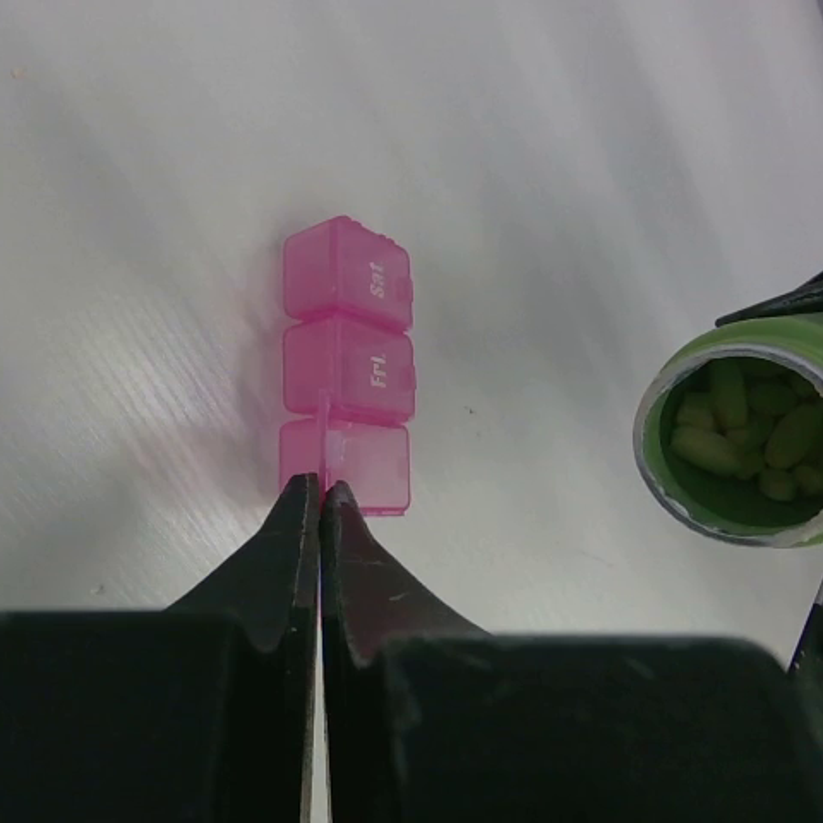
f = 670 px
depth reading for the pink pill box at (348, 367) (millimetres): 190
max dimension of the bright-pink translucent pill box at (342, 266) (millimetres): 40
the bright-pink translucent pill box at (342, 266) grip opening (millimetres): 28
